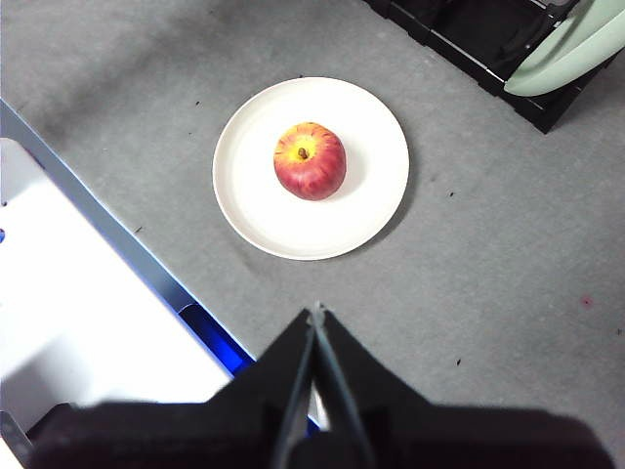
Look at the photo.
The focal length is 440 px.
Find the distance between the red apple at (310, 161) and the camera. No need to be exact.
The camera is 0.41 m from the red apple at (310, 161).
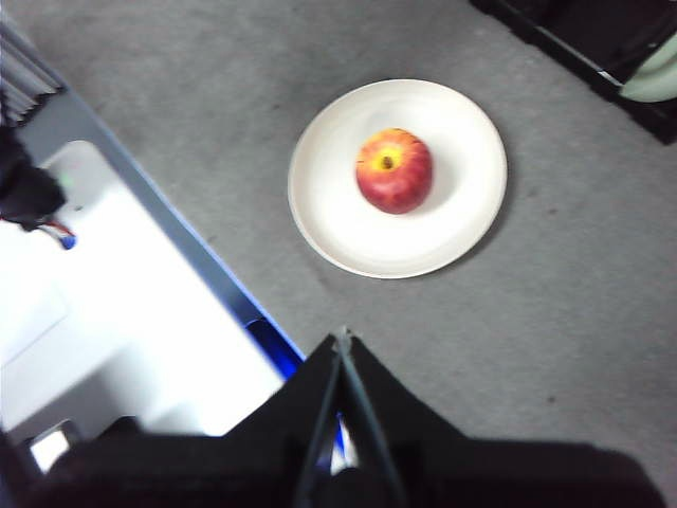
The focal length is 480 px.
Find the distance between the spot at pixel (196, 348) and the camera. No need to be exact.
The camera is 0.45 m from the spot at pixel (196, 348).
